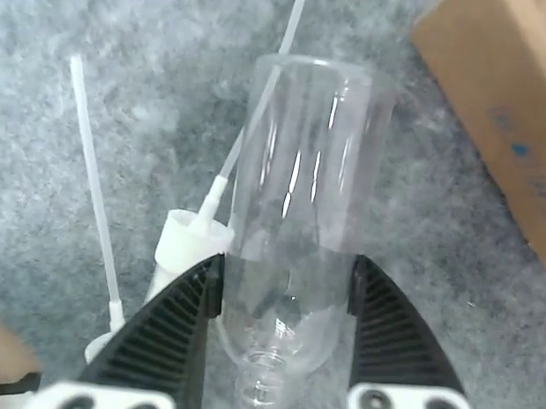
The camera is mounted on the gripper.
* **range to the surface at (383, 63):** 14.0 centimetres
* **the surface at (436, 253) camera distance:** 14.8 centimetres
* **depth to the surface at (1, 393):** 15.3 centimetres
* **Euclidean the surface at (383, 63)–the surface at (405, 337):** 9.3 centimetres
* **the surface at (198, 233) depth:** 13.7 centimetres
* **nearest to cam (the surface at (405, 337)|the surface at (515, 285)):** the surface at (405, 337)
